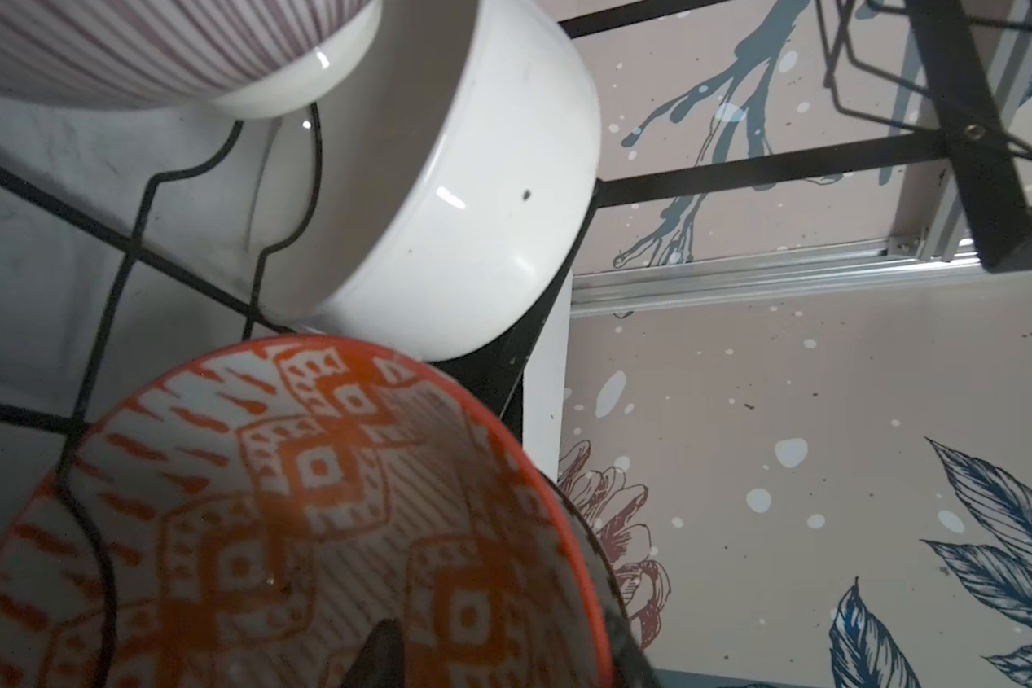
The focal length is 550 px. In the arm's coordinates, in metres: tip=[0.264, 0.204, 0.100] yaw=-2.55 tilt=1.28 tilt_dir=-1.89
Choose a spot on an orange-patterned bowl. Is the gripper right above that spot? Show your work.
Orange-patterned bowl: pixel (303, 488)
Where the gripper would land: (162, 597)
Offset right in the picture ≈ 0.013 m
Offset up in the picture ≈ 0.021 m
Picture right, in the arm's axes = (cos(yaw), sin(yaw)) = (cos(-2.55), sin(-2.55)) = (-0.830, -0.558)
Picture up, in the arm's axes = (-sin(yaw), cos(yaw)) = (0.558, -0.830)
Move = offset right · picture right + offset up · picture up = 0.013 · (-0.830, -0.558) + 0.021 · (0.558, -0.830) = (0.001, -0.025) m
Target = tip + move = (0.264, 0.204) + (0.001, -0.025) = (0.265, 0.179) m
Length of the move = √(0.001² + (-0.025)²) = 0.025 m
Lined up (within 0.02 m)? 0.025 ≥ 0.02, so no
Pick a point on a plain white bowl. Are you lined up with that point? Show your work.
Plain white bowl: pixel (461, 122)
Where the gripper would land: (162, 597)
Offset right in the picture ≈ -0.004 m
Offset up in the picture ≈ 0.089 m
Picture right, in the arm's axes = (cos(yaw), sin(yaw)) = (cos(-2.55), sin(-2.55)) = (-0.830, -0.558)
Picture up, in the arm's axes = (-sin(yaw), cos(yaw)) = (0.558, -0.830)
Move = offset right · picture right + offset up · picture up = -0.004 · (-0.830, -0.558) + 0.089 · (0.558, -0.830) = (0.053, -0.072) m
Target = tip + move = (0.264, 0.204) + (0.053, -0.072) = (0.317, 0.132) m
Length of the move = √(0.053² + (-0.072)²) = 0.089 m
Lined up (within 0.02 m)? 0.089 ≥ 0.02, so no
